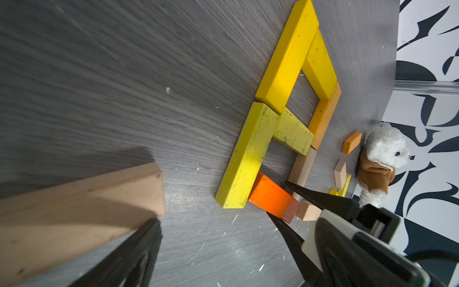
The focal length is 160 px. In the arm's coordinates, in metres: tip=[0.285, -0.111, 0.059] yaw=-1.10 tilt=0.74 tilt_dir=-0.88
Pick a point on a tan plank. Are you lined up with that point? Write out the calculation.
Tan plank: at (74, 199)
Spot straight below the gripper: (195, 192)
Error right in the image ~ -0.062 m
Error up in the image ~ 0.034 m (as if seen from straight overhead; perspective puts the point's pixel below the landing spot)
Image right, in the arm's axes = (cos(yaw), sin(yaw)) = (cos(-1.10), sin(-1.10)) = (0.454, -0.891)
Image up, in the arm's axes = (-sin(yaw), cos(yaw)) = (0.891, 0.454)
Move = error right * image right + error up * image up = -0.062 * (0.454, -0.891) + 0.034 * (0.891, 0.454) = (0.002, 0.071) m
Goal = tip + move = (0.285, -0.111) + (0.002, 0.071) = (0.287, -0.040) m
Length of the move = sqrt(0.002**2 + 0.071**2) = 0.071 m
Lined up (within 0.02 m)? 0.071 >= 0.02, so no
